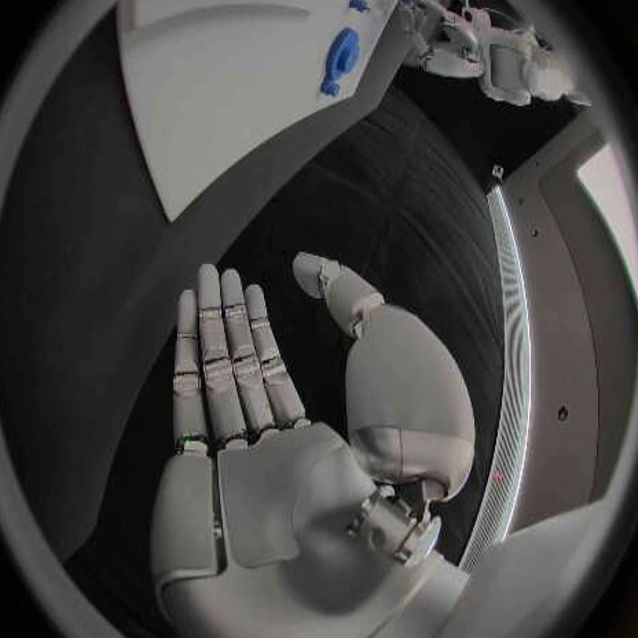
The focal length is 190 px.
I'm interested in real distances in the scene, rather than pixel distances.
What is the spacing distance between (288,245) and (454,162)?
2.297 metres

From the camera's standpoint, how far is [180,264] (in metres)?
0.166

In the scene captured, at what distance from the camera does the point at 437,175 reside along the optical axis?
1225 mm

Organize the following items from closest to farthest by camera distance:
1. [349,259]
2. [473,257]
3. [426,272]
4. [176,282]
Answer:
[176,282], [349,259], [426,272], [473,257]

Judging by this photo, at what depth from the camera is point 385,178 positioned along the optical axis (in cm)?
92.5

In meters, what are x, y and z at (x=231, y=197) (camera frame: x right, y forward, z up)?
(-0.105, 0.188, 0.118)

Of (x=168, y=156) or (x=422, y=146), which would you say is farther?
(x=422, y=146)

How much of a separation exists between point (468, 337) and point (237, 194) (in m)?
1.267

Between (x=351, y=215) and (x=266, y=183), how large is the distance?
0.606 metres

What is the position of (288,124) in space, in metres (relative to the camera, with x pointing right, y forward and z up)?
(-0.035, 0.171, 0.187)

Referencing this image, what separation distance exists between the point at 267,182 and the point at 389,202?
2.827 ft

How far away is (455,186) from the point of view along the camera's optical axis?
1.338 meters

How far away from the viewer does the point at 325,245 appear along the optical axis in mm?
681

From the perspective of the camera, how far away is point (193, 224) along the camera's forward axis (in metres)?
0.154

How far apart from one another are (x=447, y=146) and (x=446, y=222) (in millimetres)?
1446

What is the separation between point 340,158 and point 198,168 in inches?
37.58

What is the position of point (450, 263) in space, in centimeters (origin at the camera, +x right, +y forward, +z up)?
(84.4, 98.7, 28.3)

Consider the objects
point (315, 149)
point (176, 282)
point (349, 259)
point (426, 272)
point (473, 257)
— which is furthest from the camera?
point (473, 257)

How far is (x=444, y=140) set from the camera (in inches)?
63.24

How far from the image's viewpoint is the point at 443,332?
83.4cm

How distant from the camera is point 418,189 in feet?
3.404

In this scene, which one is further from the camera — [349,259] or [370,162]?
[370,162]

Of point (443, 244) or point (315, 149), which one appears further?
point (443, 244)
